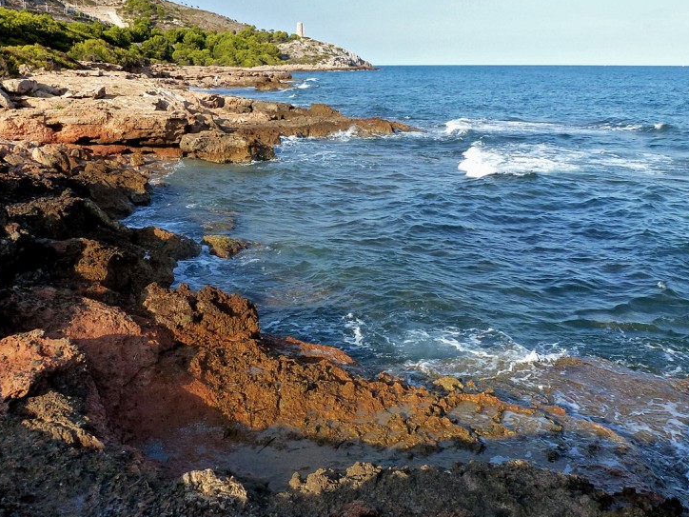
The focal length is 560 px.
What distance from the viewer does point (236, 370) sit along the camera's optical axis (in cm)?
892

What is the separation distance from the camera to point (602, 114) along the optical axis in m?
56.2

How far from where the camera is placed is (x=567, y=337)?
1216 centimetres

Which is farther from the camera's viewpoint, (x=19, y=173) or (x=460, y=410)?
(x=19, y=173)

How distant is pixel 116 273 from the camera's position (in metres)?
11.5

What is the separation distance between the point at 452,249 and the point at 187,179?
41.8ft

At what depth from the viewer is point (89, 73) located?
3641cm

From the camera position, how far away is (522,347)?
38.1 feet

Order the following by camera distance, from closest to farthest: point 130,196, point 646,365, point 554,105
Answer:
point 646,365 < point 130,196 < point 554,105

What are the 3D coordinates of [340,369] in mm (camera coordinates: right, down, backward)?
(-63, 1881, -9385)

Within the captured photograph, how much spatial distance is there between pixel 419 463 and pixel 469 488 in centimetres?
114

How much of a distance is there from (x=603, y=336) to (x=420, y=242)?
7410 mm

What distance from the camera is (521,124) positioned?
49.1 m

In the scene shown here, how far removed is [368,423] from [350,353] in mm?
2983

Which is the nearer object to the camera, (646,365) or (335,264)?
(646,365)

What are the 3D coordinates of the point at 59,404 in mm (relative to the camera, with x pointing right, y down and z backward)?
(-3328, 1714, -6742)

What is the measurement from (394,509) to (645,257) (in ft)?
47.7

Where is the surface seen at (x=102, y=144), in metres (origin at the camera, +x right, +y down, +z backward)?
(-11.23, -5.29, -27.13)

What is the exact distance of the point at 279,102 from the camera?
51867 millimetres

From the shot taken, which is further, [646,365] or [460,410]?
[646,365]

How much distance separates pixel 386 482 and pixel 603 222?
58.0ft

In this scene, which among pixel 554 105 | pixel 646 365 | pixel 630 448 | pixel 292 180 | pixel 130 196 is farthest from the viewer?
pixel 554 105

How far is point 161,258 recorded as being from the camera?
562 inches
